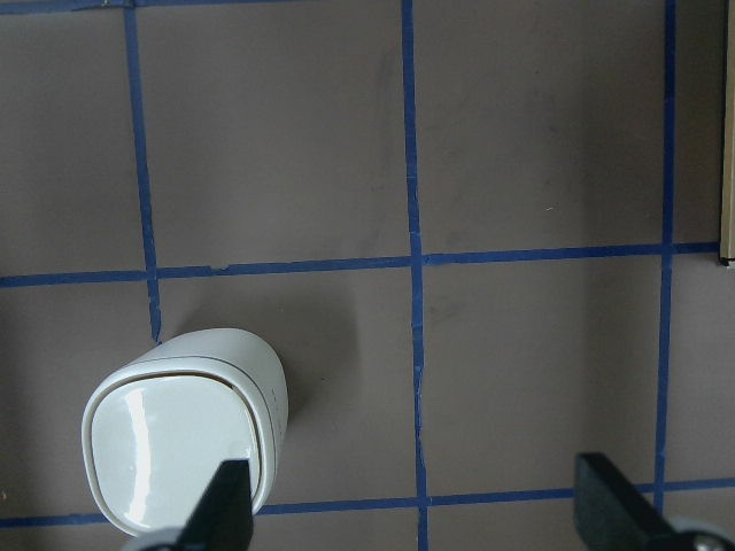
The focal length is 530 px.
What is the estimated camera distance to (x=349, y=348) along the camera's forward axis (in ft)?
1.642

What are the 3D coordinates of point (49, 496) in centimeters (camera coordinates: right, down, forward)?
(-31.0, 21.4, 51.4)

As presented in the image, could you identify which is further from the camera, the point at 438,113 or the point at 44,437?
the point at 44,437

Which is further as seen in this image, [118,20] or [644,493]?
[644,493]

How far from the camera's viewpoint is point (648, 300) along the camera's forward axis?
1.640 feet

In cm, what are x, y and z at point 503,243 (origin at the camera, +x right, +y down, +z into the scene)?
(12.3, -2.9, 49.0)

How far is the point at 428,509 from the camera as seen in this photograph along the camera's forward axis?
1.713 feet

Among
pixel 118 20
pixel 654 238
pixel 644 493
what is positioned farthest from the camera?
pixel 644 493

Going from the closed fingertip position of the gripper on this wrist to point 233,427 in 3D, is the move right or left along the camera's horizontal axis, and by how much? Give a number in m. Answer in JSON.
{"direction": "left", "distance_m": 0.105}

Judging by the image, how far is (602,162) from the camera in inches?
18.98

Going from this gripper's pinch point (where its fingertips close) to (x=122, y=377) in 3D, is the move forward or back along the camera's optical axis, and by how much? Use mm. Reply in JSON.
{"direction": "forward", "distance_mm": 202}

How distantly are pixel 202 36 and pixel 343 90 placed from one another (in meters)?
0.129

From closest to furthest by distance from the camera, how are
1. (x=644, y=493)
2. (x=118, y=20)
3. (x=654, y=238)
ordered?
(x=118, y=20) → (x=654, y=238) → (x=644, y=493)

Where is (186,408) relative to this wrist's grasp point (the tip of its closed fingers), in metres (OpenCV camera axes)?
(-0.136, 0.033, 0.203)

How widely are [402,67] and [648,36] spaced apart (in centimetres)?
21.8

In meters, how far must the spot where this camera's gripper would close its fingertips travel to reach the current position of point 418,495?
0.394

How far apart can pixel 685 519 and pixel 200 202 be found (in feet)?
1.842

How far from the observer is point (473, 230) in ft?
1.601

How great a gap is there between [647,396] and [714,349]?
0.078 meters

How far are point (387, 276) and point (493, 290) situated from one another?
0.099 m

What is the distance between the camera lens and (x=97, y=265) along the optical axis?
48.4 cm

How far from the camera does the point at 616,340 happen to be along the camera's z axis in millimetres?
504

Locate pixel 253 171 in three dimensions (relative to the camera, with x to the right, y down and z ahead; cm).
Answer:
(-10.4, -9.3, 47.6)

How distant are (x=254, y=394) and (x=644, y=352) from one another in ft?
1.205

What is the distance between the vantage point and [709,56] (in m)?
0.471

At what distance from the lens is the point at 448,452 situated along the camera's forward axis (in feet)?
1.691

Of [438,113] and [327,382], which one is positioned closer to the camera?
[438,113]
